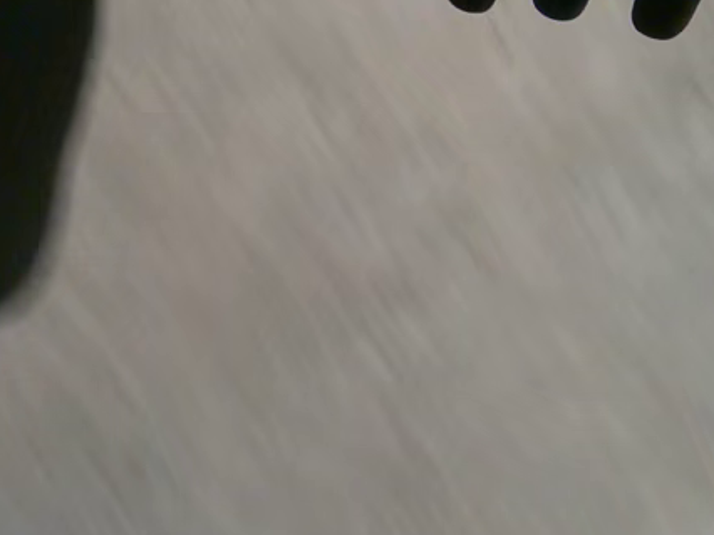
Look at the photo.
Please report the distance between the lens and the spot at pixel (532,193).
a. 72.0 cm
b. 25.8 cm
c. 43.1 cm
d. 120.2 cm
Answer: a.
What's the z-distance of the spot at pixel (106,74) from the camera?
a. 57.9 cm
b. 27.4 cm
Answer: a.
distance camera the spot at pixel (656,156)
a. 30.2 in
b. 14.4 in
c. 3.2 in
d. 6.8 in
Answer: a.
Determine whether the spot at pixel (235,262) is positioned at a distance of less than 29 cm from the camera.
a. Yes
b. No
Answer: b.
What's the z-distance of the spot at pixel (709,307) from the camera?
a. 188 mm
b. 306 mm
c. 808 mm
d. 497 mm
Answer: c.
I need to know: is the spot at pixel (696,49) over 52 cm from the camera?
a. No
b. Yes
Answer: b.
